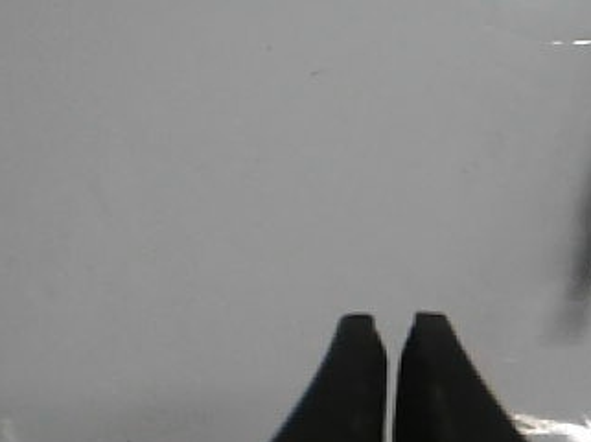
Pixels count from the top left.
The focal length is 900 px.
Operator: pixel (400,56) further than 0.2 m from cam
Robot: yes
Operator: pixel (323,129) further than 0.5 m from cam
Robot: no
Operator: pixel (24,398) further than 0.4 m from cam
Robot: no
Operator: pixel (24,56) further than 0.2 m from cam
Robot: yes
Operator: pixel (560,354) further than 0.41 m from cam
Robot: no
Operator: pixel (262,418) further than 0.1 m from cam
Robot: yes
